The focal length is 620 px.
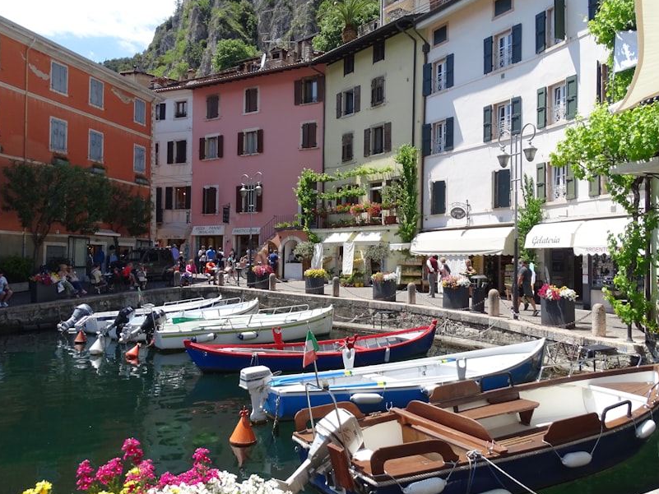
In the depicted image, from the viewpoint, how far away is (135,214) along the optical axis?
32298 mm

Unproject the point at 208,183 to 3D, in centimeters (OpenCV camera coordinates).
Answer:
(-820, -430, 4145)

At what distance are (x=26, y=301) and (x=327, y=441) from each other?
20071 mm

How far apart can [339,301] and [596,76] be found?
12193 mm

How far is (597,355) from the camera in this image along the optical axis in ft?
46.1

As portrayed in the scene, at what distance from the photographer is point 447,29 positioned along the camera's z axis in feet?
94.1

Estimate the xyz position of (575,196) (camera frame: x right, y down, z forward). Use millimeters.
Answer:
(8548, -1778, 21608)

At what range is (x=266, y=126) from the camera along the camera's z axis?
39.0 metres

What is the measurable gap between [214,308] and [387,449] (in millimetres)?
17310

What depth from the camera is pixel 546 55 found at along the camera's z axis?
23097mm

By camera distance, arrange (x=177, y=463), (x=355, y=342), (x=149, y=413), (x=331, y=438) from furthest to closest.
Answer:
(x=355, y=342)
(x=149, y=413)
(x=177, y=463)
(x=331, y=438)

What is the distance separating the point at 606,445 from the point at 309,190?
26.6 m

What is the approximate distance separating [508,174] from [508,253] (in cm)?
335

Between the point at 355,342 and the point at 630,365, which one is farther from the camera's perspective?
the point at 355,342

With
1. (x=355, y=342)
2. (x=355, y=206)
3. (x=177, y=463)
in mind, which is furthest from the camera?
(x=355, y=206)

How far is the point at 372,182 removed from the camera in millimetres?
32748

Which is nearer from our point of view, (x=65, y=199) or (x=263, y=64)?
(x=65, y=199)

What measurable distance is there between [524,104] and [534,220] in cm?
482

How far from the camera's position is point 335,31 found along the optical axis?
4827cm

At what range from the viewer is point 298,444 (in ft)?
26.9

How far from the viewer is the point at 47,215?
26.7 meters

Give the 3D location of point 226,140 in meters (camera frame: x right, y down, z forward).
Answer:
(-6.87, -7.14, 40.82)

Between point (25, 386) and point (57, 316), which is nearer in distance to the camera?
point (25, 386)
